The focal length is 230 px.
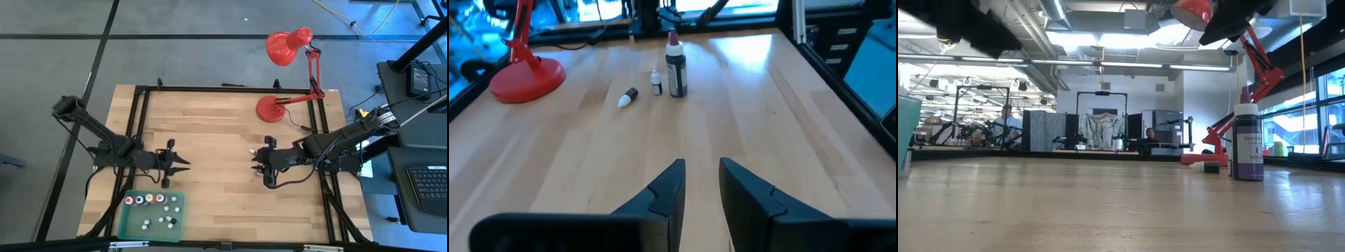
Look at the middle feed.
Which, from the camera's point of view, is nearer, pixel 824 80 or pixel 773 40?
pixel 824 80

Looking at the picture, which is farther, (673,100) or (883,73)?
(883,73)

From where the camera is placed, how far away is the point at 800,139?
0.328m

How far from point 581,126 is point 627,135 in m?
0.090

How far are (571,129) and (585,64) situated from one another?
0.765ft

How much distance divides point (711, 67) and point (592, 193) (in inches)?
13.78

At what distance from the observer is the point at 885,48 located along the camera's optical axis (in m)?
2.079

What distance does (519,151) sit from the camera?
352 mm

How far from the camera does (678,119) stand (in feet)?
1.244

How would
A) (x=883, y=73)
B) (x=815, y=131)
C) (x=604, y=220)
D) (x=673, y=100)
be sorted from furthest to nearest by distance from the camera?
(x=883, y=73)
(x=673, y=100)
(x=815, y=131)
(x=604, y=220)

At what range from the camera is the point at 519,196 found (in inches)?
11.50

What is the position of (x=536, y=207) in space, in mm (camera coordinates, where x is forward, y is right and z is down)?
(279, -172, 98)

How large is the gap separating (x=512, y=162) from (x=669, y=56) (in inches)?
11.53

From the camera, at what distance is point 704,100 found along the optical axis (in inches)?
16.16

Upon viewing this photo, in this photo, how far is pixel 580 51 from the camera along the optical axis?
0.602 metres

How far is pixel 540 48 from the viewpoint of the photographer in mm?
640

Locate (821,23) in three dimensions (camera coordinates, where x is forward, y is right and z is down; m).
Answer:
(0.607, 0.399, -0.283)

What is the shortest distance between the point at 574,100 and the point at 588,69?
11.8 cm

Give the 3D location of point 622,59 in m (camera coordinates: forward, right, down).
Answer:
(0.550, -0.127, -0.169)

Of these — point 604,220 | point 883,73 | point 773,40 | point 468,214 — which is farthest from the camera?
point 883,73

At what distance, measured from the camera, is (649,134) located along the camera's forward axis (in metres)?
0.358

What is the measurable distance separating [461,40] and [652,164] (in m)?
3.545

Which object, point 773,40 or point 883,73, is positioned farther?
point 883,73
